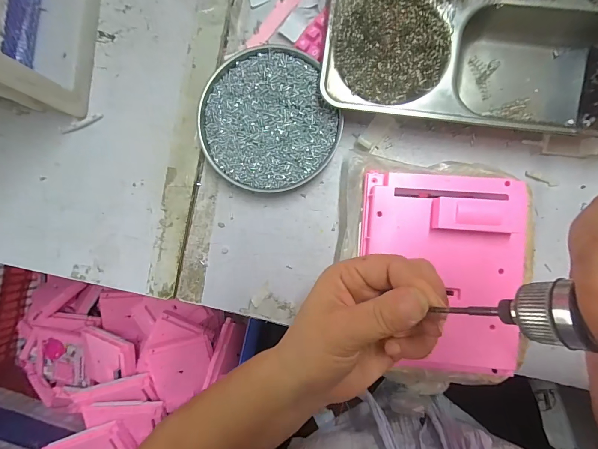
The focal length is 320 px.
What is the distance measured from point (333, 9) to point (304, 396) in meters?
0.31

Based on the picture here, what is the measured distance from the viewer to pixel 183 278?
0.33 m

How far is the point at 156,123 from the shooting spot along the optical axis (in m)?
0.33

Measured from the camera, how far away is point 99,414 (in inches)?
26.28

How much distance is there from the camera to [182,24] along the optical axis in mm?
329

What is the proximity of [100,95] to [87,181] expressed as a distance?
90mm

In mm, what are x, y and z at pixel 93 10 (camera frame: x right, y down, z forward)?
(-214, -223, 336)

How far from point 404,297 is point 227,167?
20.8cm

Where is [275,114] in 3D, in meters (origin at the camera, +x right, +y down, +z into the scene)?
(-0.023, -0.106, 0.310)

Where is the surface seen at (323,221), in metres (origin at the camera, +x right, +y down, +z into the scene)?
(0.025, -0.003, 0.324)

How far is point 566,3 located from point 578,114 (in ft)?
0.32

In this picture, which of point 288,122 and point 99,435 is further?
point 99,435

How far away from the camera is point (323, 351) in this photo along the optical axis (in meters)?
0.19

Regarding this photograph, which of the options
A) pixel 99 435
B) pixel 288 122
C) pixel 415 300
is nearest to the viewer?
pixel 415 300

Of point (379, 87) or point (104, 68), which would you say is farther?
point (104, 68)

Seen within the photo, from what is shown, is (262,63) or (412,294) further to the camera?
(262,63)

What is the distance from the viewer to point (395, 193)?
261 millimetres

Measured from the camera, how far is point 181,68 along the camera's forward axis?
12.93 inches

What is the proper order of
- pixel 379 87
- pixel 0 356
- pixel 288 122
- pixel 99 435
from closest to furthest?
pixel 379 87 < pixel 288 122 < pixel 99 435 < pixel 0 356

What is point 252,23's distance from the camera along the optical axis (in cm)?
33.0

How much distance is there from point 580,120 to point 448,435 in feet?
1.00

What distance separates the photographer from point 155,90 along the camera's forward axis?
1.081 feet

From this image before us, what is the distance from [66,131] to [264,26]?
231 mm
